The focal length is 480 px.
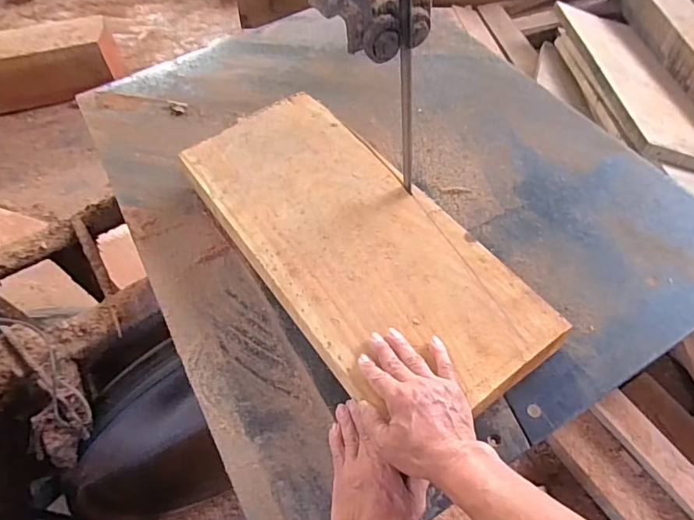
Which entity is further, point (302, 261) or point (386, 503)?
point (302, 261)

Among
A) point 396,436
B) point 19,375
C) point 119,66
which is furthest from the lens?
point 119,66

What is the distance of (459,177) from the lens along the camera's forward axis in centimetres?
76.5

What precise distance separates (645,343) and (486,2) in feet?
7.271

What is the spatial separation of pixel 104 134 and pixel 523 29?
6.308ft

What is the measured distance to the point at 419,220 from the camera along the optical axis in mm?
649

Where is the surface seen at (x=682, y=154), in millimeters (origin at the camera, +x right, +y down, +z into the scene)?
(1002, -315, 1385)

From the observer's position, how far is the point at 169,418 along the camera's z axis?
79.8cm

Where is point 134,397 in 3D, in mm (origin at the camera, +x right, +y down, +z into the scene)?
(-314, 206, 733)

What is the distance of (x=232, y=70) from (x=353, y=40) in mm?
578

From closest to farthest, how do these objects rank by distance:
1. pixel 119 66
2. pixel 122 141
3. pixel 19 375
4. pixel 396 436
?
pixel 396 436, pixel 19 375, pixel 122 141, pixel 119 66

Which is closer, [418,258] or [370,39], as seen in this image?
[370,39]

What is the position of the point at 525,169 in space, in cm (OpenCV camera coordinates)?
(28.5, -14.4, 75.4)

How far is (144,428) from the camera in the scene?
78.6cm

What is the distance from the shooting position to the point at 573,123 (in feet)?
2.626

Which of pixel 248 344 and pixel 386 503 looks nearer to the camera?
pixel 386 503

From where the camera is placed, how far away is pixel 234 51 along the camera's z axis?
1049 millimetres

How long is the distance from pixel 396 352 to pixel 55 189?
1993 millimetres

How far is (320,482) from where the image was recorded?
52.9 cm

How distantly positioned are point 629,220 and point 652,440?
0.748 meters

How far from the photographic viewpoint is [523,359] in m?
0.517

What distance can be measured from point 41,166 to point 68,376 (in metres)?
1.822

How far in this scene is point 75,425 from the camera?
68.2cm
